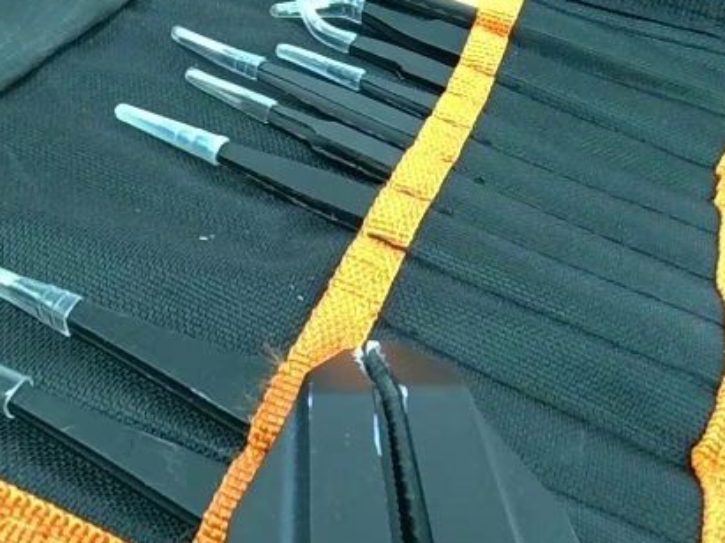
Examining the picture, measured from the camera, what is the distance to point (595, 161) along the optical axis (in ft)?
0.55

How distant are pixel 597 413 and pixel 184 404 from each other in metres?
0.07

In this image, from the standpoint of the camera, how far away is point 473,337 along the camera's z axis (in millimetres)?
121

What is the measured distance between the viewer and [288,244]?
134 millimetres

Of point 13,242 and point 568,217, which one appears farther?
point 568,217

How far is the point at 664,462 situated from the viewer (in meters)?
0.11

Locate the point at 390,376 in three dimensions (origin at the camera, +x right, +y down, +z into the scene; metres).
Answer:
(0.003, 0.013, 0.085)

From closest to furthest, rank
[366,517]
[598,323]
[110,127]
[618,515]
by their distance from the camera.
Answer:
1. [366,517]
2. [618,515]
3. [598,323]
4. [110,127]

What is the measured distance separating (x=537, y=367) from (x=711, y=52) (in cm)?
12.8

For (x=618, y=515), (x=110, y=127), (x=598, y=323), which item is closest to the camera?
(x=618, y=515)

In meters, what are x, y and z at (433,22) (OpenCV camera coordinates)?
(0.019, -0.068, 0.198)

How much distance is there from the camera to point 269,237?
0.14 meters

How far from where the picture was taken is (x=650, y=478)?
110 mm

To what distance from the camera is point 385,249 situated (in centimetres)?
13.2

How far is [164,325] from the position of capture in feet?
0.38

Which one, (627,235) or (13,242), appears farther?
(627,235)

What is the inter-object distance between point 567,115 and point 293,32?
74mm

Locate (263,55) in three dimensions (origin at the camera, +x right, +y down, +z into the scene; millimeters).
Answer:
(-25, -55, 178)

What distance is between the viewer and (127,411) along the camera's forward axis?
104mm

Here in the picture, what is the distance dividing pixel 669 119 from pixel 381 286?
0.331ft

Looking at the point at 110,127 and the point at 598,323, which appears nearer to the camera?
the point at 598,323

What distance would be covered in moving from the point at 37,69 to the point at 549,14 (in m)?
0.14

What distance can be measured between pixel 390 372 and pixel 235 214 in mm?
64
